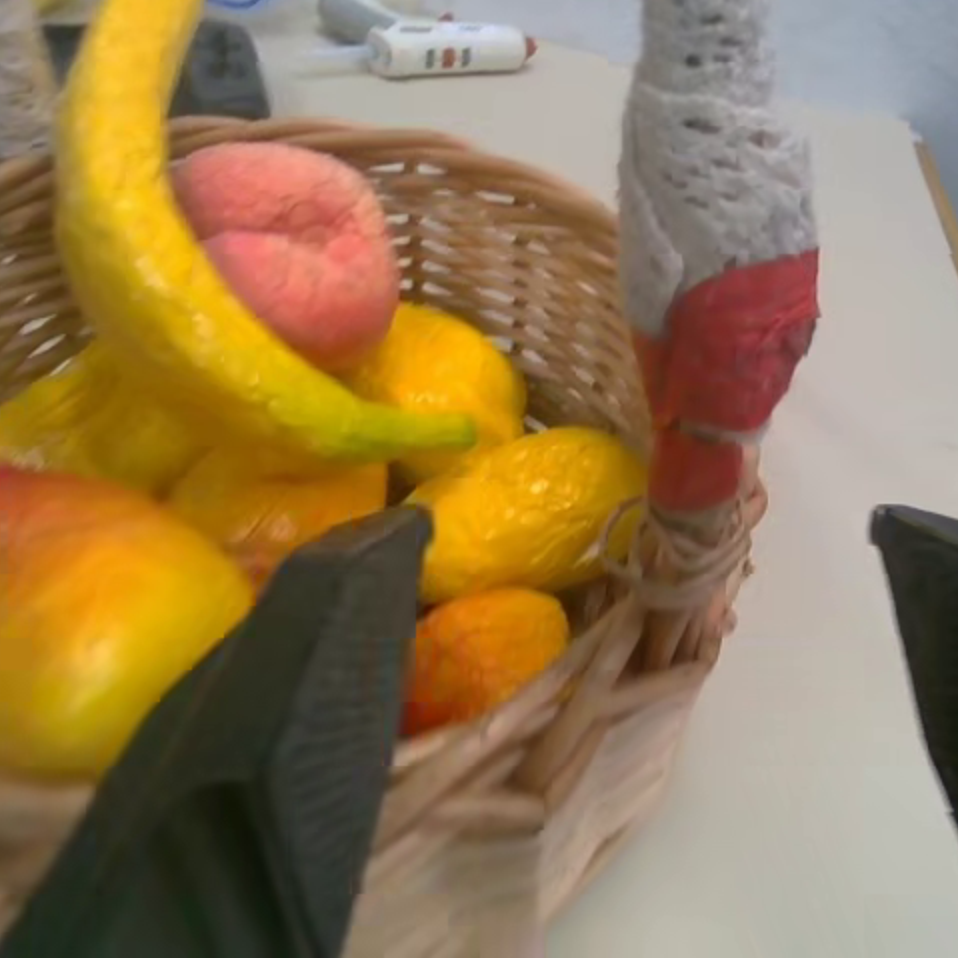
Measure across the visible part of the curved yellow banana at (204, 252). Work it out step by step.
Real span ≈ 10.4 cm
Opposite edges: (77, 56), (339, 460)
Span in the image = √((339 - 77)² + (460 - 56)²) = 482 px
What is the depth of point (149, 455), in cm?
19.9
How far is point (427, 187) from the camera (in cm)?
24.0
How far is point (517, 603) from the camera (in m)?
0.186
